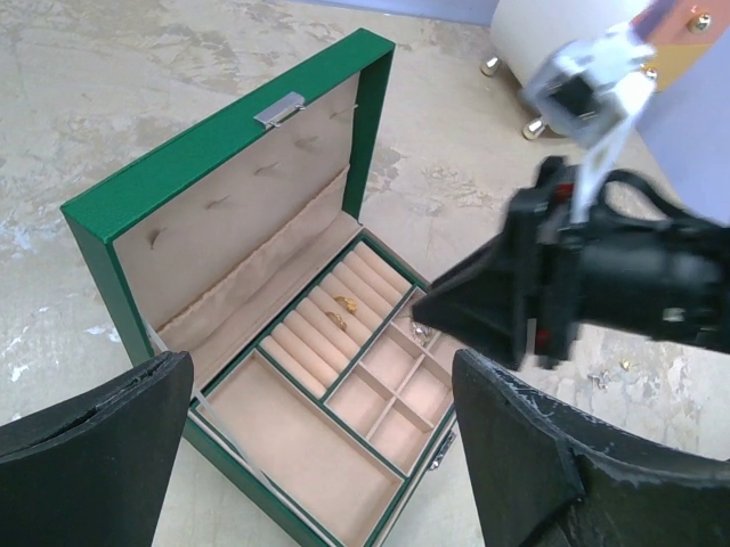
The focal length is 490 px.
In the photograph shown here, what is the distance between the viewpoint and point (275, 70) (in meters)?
0.589

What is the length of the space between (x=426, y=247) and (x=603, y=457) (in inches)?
18.91

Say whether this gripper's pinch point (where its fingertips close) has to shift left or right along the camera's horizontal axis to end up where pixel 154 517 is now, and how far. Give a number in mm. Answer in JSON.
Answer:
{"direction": "left", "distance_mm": 37}

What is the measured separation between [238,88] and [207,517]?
0.441m

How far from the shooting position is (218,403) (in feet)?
1.146

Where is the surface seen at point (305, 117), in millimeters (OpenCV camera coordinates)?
(-38, -97, 306)

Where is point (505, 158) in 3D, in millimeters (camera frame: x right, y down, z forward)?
(189, -154, 669)

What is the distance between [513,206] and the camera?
0.760ft

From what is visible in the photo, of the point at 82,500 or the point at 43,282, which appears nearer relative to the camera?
the point at 82,500

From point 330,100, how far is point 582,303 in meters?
0.200

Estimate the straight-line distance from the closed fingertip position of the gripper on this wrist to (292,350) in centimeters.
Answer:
23.3

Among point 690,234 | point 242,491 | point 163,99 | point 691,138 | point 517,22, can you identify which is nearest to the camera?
point 690,234

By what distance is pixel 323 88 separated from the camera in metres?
0.276

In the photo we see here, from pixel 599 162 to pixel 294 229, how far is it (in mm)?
221

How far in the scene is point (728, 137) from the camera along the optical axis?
73.9cm

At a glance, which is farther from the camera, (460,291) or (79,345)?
(79,345)

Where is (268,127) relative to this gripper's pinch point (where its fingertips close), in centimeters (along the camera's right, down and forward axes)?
(-3.5, -10.0, 9.6)

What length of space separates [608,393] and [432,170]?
32.5 centimetres

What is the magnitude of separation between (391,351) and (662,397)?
0.363 m

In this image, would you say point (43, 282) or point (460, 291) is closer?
point (460, 291)

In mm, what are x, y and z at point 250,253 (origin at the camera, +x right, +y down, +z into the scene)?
(-80, -14, 341)

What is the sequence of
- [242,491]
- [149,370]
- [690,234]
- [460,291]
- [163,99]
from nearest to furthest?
[149,370] → [690,234] → [460,291] → [242,491] → [163,99]

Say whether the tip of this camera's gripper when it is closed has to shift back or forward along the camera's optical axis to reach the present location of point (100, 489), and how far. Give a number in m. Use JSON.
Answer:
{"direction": "back", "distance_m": 0.058}

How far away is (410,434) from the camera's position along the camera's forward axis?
387 mm

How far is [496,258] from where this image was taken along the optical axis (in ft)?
0.842

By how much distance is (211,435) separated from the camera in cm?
32.2

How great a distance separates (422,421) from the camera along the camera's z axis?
38.7 centimetres
